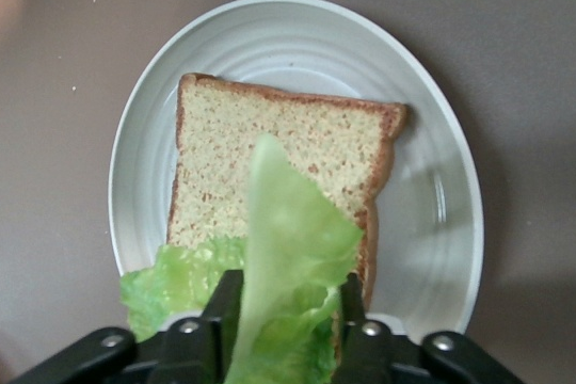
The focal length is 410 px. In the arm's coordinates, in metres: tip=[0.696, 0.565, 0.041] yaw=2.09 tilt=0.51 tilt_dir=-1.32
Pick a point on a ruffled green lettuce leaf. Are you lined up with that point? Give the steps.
Ruffled green lettuce leaf: at (296, 240)
Where the gripper would land: (337, 268)
Gap right in the picture ≈ 0.015 m (measured parallel to the ground, though from here the point appears left of the landing spot)
Gap up in the picture ≈ 0.027 m
Picture right, in the arm's axes = (cos(yaw), sin(yaw)) = (cos(2.09), sin(2.09)) = (-0.496, 0.868)
Picture up, in the arm's axes = (-sin(yaw), cos(yaw)) = (-0.868, -0.496)
Move = gap right × picture right + gap up × picture up = 0.015 × (-0.496, 0.868) + 0.027 × (-0.868, -0.496) = (-0.031, 0.000) m
Goal = tip + move = (0.696, 0.565) + (-0.031, 0.000) = (0.665, 0.565) m
Distance to move = √((-0.031)² + 0.000²) = 0.031 m
Lined up (within 0.02 m)? 0.031 ≥ 0.02, so no
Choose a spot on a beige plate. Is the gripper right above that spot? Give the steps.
Beige plate: at (446, 208)
Where the gripper would land: (337, 268)
Gap right in the picture ≈ 0.054 m
Gap up in the picture ≈ 0.032 m
Picture right, in the arm's axes = (cos(yaw), sin(yaw)) = (cos(2.09), sin(2.09)) = (-0.496, 0.868)
Picture up, in the arm's axes = (-sin(yaw), cos(yaw)) = (-0.868, -0.496)
Move = gap right × picture right + gap up × picture up = 0.054 × (-0.496, 0.868) + 0.032 × (-0.868, -0.496) = (-0.055, 0.031) m
Goal = tip + move = (0.696, 0.565) + (-0.055, 0.031) = (0.641, 0.596) m
Distance to move = √((-0.055)² + 0.031²) = 0.063 m
Lined up (within 0.02 m)? 0.063 ≥ 0.02, so no
